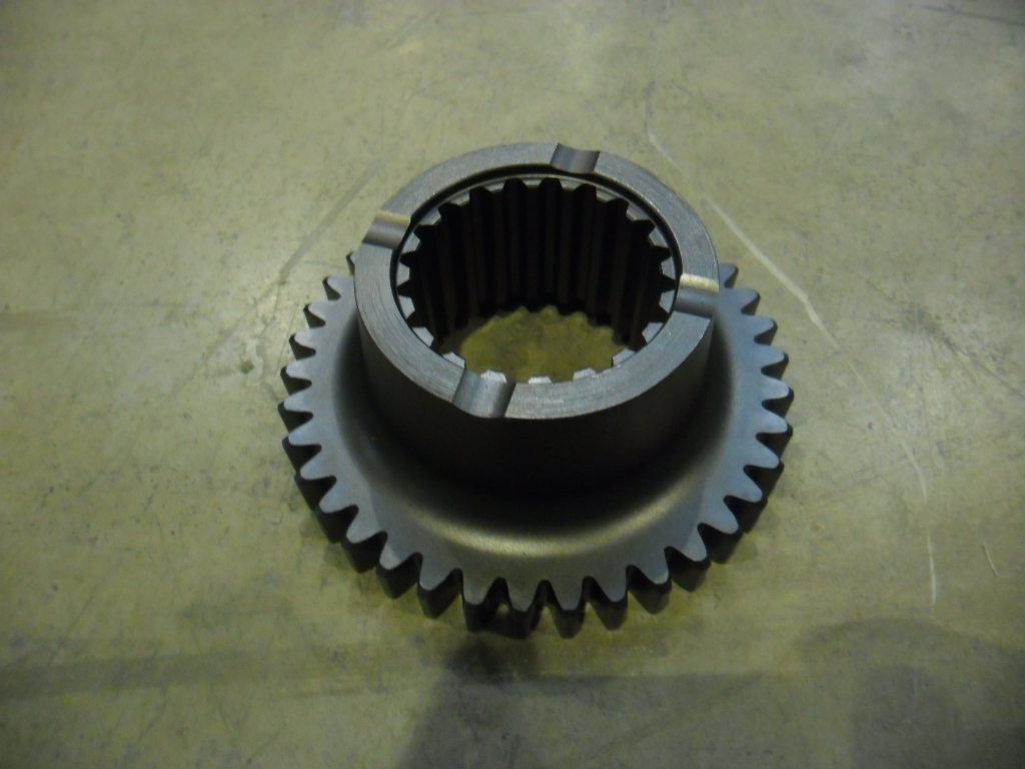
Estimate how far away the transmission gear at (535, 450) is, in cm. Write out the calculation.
Edges: (286, 387), (791, 390)
Physical span ≈ 14.3 cm
Apparent span = √((791 - 286)² + (390 - 387)²) = 505 px
Focal length ≈ 800 px
Distance = focal length × physical span / apparent span = 800 × 14.3 / 505 = 22.7 cm
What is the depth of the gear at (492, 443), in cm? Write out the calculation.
Edges: (278, 408), (791, 405)
Physical span ≈ 14.5 cm
Apparent span = √((791 - 278)² + (408 - 405)²) = 513 px
Distance = focal length × physical span / apparent span = 800 × 14.5 / 513 = 22.6 cm
